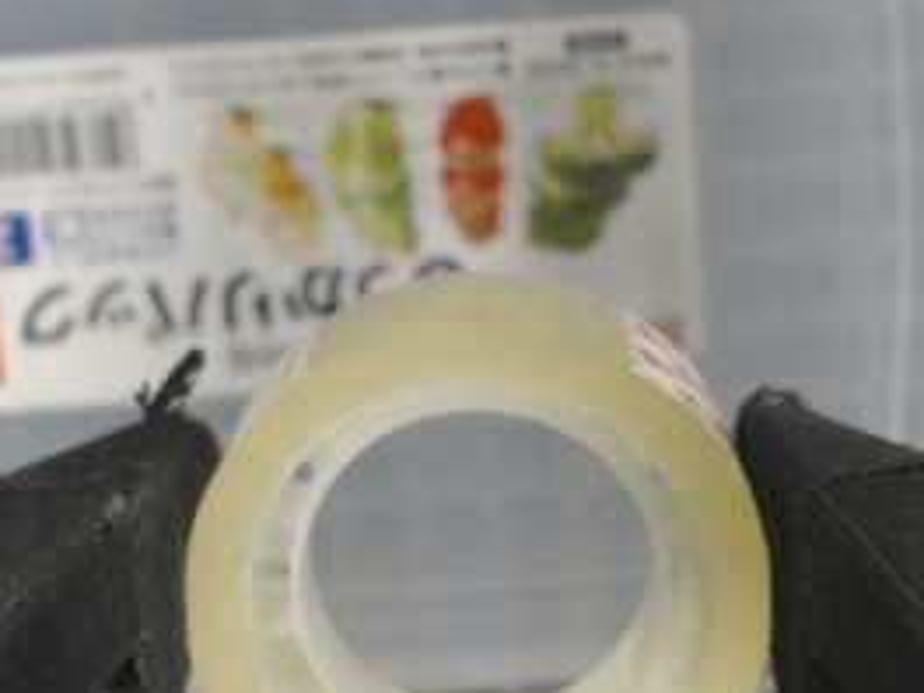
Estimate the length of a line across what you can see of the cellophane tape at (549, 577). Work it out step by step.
True span ≈ 3.8 cm
Edges: (187, 577), (768, 577)
Span in pixels = 768 - 187 = 581 px
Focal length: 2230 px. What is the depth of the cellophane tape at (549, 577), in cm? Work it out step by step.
Distance from the camera = focal length · true span / span in pixels = 2230 · 3.8 / 581 = 14.6 cm
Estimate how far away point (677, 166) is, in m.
0.327
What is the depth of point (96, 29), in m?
0.322
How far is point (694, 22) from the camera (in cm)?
32.2
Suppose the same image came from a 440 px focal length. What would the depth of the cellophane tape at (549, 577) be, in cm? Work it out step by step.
Distance from the camera = focal length · true span / span in pixels = 440 · 3.8 / 581 = 2.9 cm
